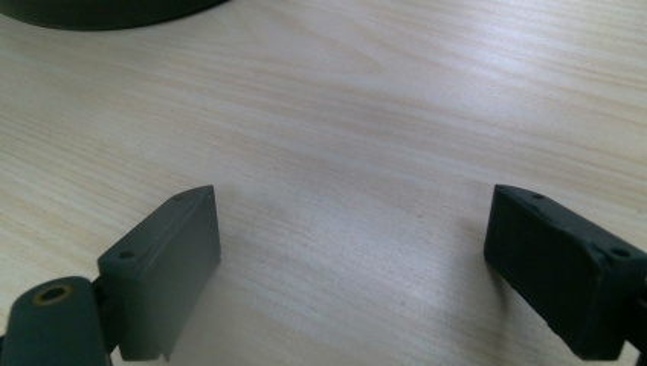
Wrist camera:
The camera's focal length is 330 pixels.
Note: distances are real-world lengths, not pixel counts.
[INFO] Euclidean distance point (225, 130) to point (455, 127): 8.7 cm
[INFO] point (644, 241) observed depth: 10.4 cm
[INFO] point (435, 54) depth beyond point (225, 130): 2.0 cm
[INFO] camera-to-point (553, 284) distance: 6.6 cm
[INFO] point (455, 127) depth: 12.6 cm
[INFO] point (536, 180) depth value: 11.5 cm
